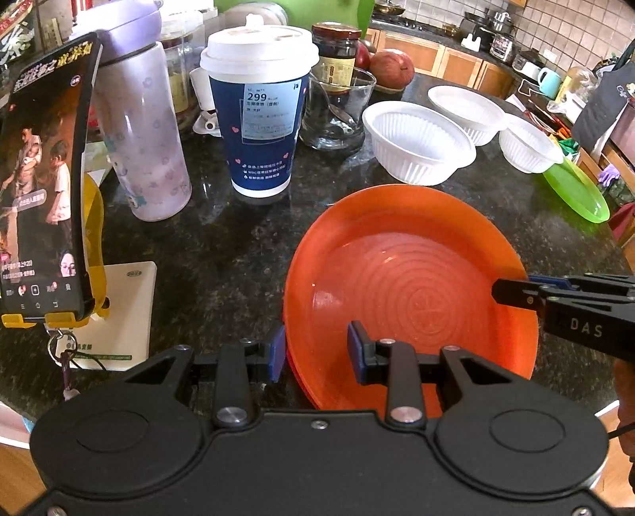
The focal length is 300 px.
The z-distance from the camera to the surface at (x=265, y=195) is 27.7 centimeters.
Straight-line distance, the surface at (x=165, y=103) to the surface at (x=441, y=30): 319.0 centimeters.
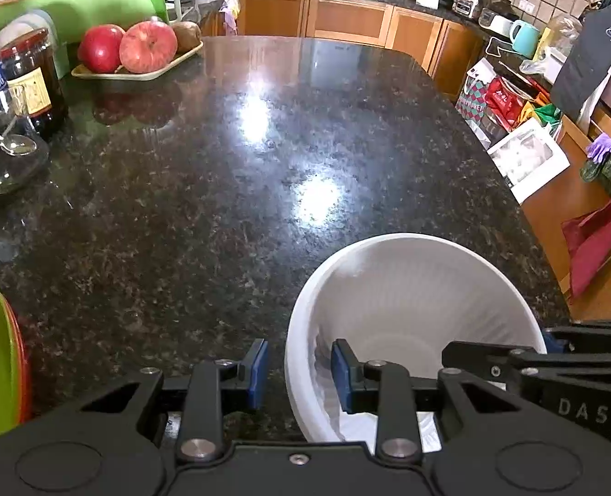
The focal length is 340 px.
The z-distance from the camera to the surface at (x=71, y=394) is 15.5 centimeters.
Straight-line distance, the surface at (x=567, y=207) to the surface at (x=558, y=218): 8.4 centimeters.
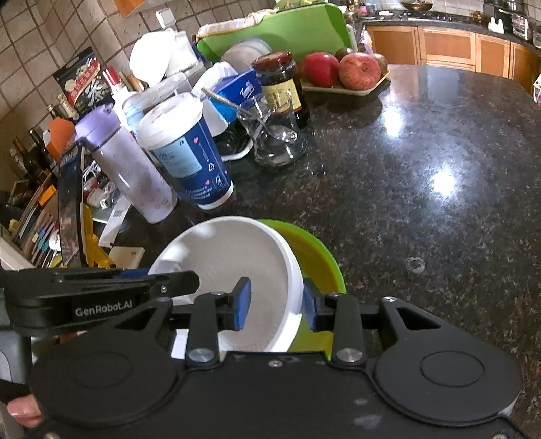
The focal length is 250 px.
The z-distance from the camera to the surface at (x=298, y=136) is 36.4 centimeters.
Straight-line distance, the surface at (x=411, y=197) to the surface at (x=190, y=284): 24.5 centimeters.
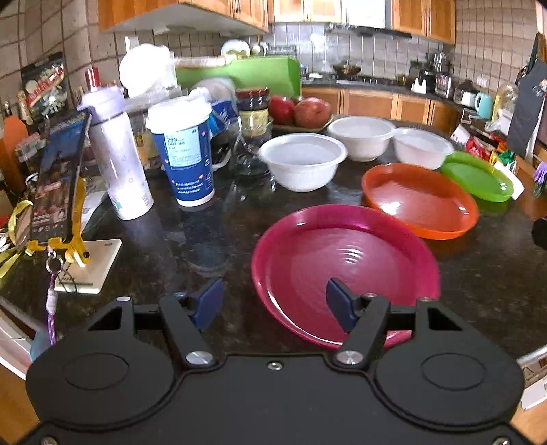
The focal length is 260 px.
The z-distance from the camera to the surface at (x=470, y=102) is 167.5 centimeters.
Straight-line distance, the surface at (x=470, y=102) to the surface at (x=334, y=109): 145.4 centimeters.
